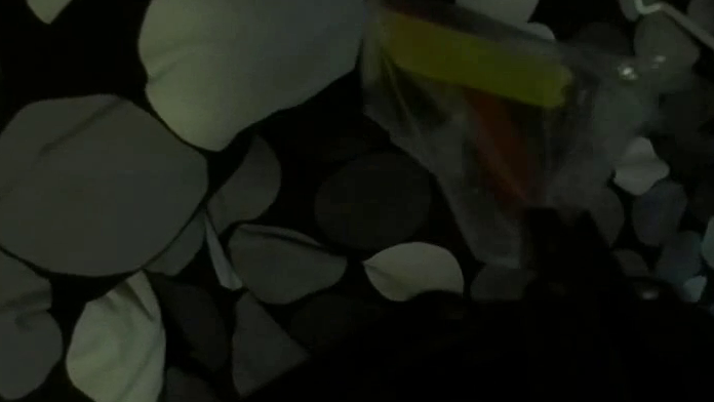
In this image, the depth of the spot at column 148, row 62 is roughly 35.7 cm.
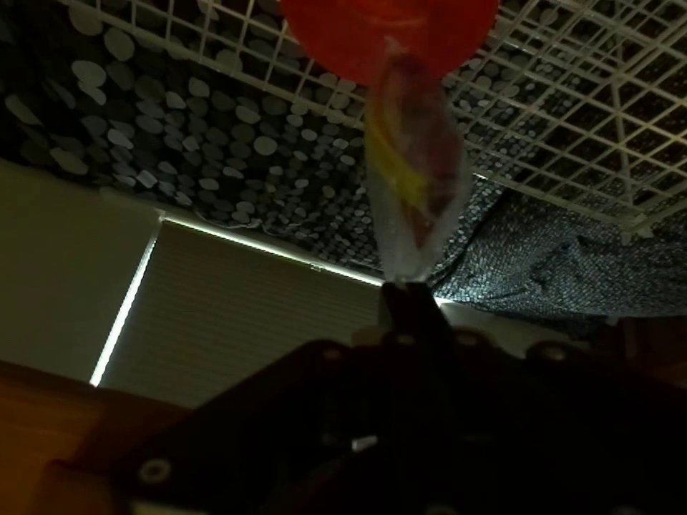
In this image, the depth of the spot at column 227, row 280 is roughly 132.6 cm.
